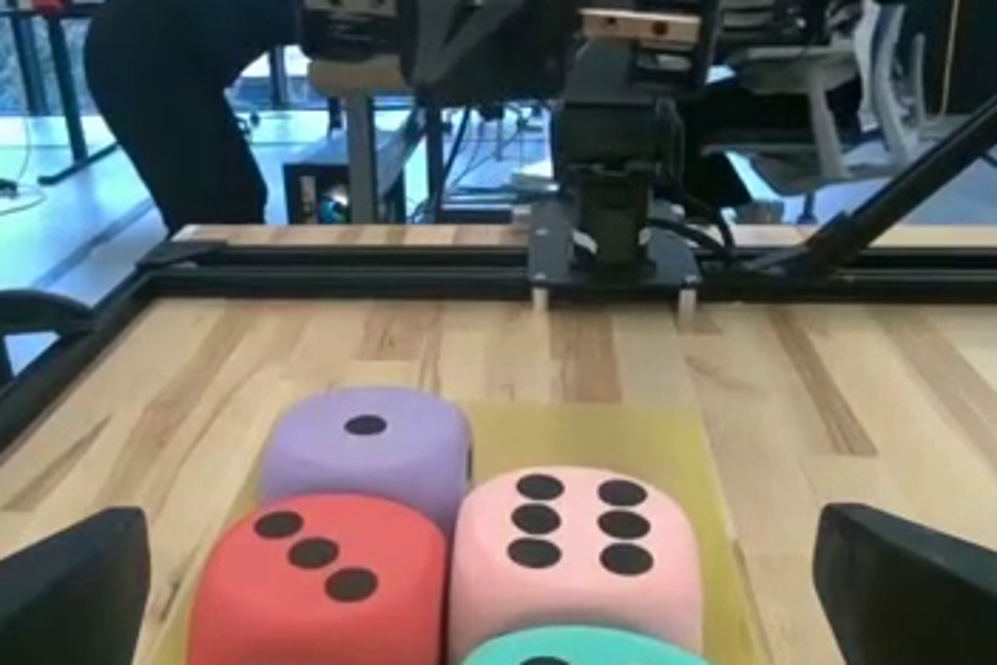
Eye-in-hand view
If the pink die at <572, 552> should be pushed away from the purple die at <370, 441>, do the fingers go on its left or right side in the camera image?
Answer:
Left
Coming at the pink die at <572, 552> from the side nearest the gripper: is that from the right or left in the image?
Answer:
Left
